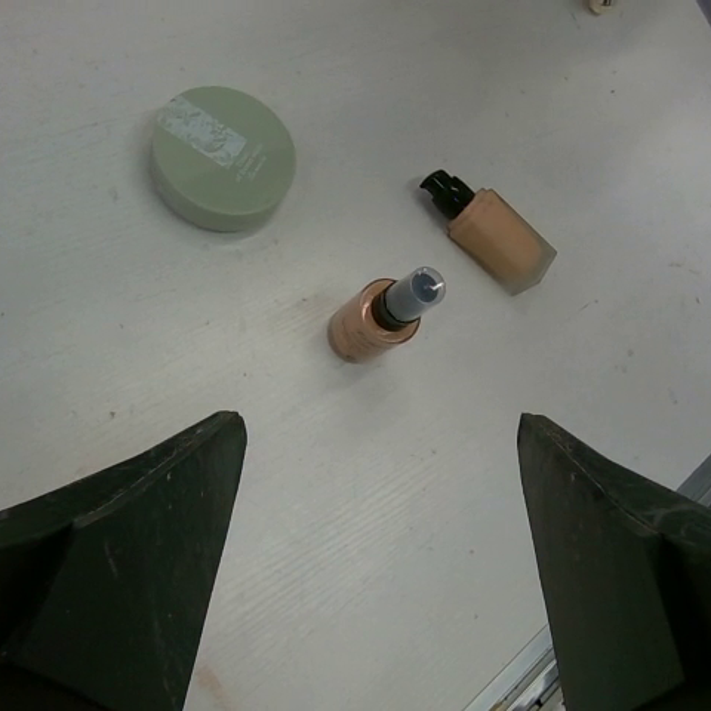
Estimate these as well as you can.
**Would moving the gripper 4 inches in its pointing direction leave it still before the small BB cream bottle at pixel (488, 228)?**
Yes

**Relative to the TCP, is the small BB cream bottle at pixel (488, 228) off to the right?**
Yes

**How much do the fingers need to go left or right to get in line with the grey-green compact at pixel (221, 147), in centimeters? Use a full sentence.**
To line the gripper up with the grey-green compact at pixel (221, 147), it needs to move 9.2 centimeters left.

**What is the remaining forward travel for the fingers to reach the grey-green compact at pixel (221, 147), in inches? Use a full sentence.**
Looking down the gripper's axis, the fingertips are behind the grey-green compact at pixel (221, 147) by 8.1 inches.

